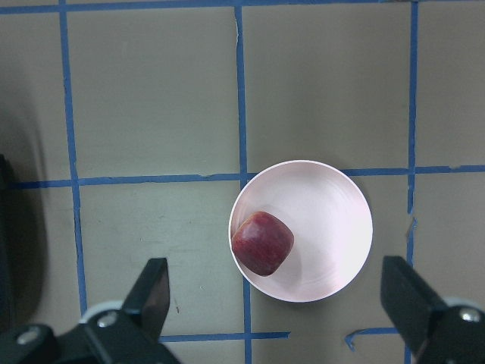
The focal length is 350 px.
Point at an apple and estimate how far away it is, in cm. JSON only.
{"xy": [261, 243], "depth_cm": 43.3}
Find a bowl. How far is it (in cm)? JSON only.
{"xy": [319, 202], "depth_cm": 50.3}
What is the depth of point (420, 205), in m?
0.51
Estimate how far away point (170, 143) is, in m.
0.50
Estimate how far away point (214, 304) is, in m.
0.52
